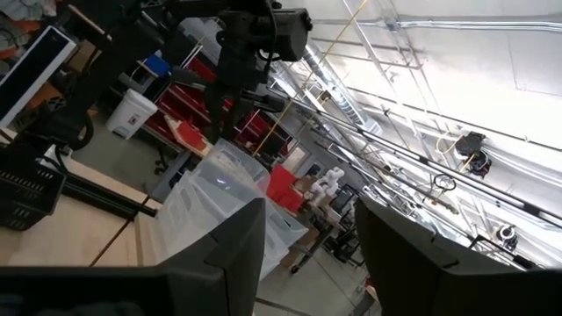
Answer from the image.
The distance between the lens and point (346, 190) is 5.0 meters.
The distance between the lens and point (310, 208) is 3.6 meters.
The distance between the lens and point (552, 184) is 3.4 meters.
